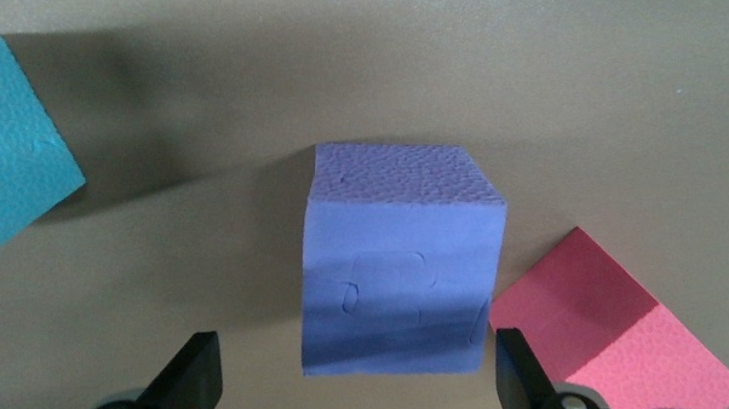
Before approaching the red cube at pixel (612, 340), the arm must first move 8.7 cm right and 0.1 cm down.
